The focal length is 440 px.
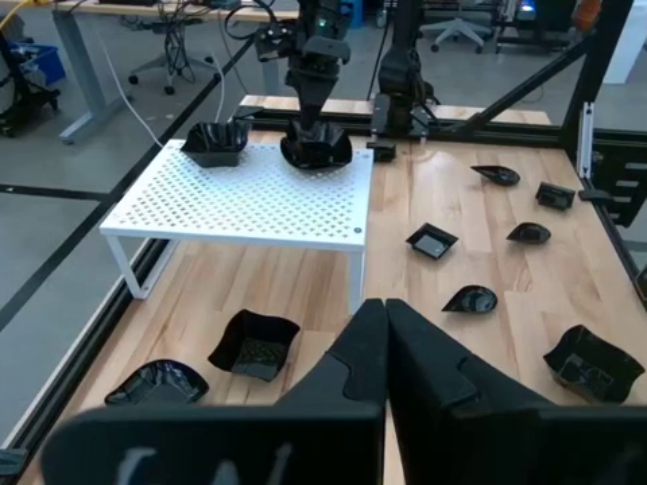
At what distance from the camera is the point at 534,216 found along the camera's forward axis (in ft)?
2.466

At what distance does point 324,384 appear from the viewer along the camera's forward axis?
6.4 centimetres

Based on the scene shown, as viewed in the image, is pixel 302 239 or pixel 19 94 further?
pixel 19 94

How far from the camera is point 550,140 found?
3.011 feet

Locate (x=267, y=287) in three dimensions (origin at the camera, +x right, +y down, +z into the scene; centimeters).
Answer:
(-8.0, 6.6, 64.0)

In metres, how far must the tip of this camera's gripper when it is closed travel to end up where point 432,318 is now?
0.507

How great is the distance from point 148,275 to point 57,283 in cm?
143.7

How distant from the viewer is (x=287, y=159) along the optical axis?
610mm

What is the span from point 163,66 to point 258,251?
10.635 feet

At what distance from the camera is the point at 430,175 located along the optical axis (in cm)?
85.5

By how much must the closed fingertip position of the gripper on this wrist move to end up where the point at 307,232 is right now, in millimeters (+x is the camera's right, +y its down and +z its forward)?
(-34, -32, 415)

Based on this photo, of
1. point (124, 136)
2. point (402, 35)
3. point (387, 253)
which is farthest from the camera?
point (124, 136)

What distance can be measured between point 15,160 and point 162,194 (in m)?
2.523

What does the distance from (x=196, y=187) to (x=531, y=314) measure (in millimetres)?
492

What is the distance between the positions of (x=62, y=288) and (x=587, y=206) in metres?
1.854

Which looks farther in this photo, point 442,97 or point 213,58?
point 213,58

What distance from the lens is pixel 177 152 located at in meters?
0.670

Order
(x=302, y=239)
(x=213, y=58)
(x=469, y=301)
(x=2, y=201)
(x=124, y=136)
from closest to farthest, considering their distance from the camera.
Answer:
(x=302, y=239) → (x=469, y=301) → (x=2, y=201) → (x=124, y=136) → (x=213, y=58)

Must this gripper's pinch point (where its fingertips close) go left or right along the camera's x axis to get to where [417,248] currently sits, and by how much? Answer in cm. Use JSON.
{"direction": "right", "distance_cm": 13.2}

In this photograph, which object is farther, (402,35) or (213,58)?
(213,58)

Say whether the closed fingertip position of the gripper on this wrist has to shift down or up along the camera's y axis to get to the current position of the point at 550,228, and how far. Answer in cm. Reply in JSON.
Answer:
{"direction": "up", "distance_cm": 4.4}

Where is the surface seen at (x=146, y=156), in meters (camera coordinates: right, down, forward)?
(-1.012, -0.490, 2.556)

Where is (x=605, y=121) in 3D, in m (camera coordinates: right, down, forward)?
(1.812, -0.774, 2.689)

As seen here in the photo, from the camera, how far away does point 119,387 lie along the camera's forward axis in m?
0.497

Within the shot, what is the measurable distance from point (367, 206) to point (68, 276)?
1708mm

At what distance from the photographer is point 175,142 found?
2.269ft

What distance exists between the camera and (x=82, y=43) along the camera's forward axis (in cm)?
250.4
